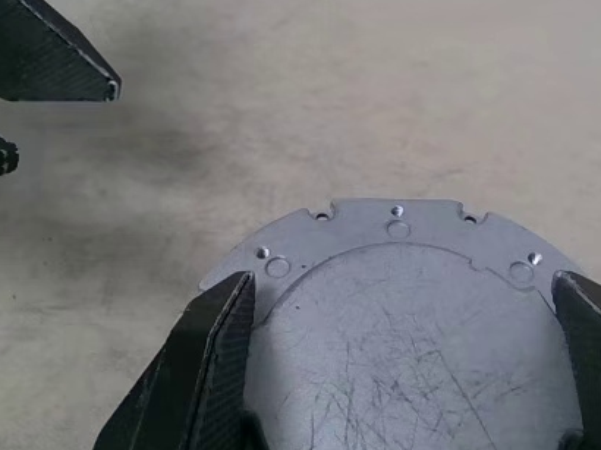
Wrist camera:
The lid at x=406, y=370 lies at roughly 9.4 cm from the camera.
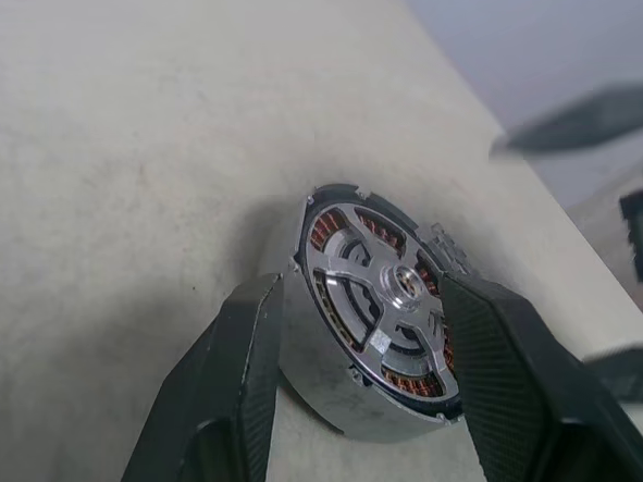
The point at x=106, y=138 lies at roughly 14.6 cm from the camera.
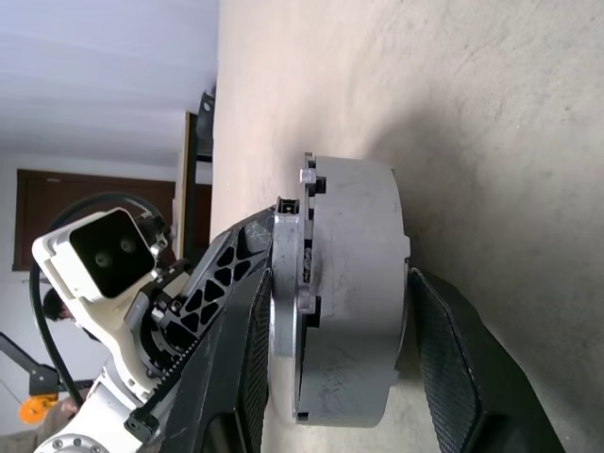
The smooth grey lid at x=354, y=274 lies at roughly 8.5 cm from the camera.
